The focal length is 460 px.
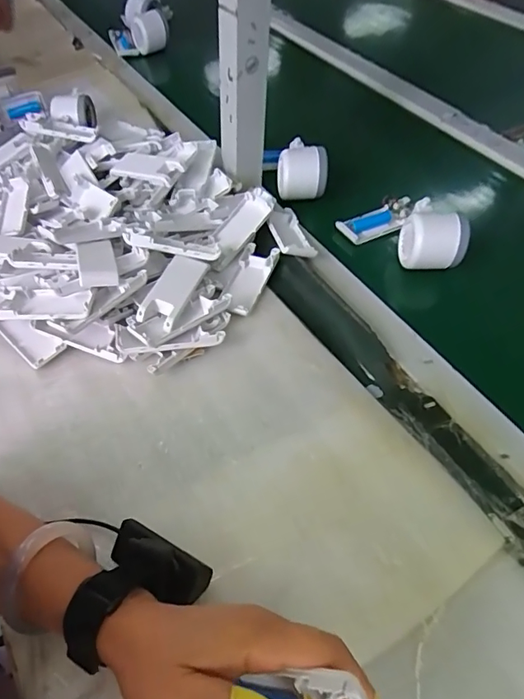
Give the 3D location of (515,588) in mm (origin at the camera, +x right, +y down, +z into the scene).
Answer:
(176, 171, 338)

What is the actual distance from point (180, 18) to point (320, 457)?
0.956 m

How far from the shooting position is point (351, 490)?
37.4 centimetres

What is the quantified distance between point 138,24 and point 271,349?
0.780 metres

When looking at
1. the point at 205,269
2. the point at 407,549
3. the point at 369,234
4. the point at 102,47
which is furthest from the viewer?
the point at 102,47

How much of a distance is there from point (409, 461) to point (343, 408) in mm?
71

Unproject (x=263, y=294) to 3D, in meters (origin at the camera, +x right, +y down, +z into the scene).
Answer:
(-0.002, -0.054, 0.518)

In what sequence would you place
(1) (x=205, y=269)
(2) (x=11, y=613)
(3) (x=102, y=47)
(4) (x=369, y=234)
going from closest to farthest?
(2) (x=11, y=613) → (1) (x=205, y=269) → (4) (x=369, y=234) → (3) (x=102, y=47)

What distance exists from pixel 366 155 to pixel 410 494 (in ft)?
2.078

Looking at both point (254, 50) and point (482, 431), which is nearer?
point (482, 431)

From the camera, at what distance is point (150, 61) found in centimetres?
94.2

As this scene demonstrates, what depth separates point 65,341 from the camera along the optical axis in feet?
1.458

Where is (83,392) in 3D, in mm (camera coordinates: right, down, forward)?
(-175, 44, 430)

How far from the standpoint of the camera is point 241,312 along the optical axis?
1.590 ft

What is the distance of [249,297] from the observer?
0.509 meters

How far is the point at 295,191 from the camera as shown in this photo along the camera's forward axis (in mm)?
640

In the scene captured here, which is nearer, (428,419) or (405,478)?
(405,478)

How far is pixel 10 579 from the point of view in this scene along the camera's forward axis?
0.261 metres

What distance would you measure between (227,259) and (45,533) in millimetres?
357

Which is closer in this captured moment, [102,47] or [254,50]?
[254,50]

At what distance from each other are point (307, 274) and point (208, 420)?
218mm

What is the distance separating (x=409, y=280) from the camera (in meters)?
0.586

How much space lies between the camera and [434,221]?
527 millimetres
